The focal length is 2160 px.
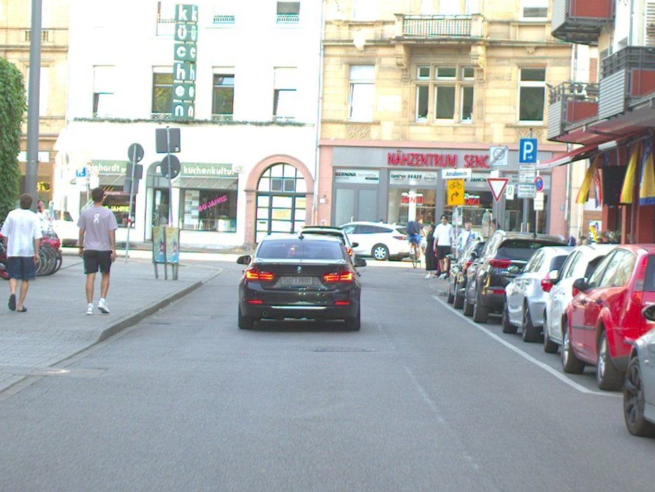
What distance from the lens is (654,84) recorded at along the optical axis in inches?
1728

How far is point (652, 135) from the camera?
50910mm

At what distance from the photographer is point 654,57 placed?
43.9 metres

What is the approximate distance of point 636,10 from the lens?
179 feet

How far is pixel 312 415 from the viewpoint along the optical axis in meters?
17.1

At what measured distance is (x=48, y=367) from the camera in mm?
21917

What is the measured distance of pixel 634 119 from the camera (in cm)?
4862

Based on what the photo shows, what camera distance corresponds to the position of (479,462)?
14.0 meters

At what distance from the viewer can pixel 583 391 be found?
69.3 feet
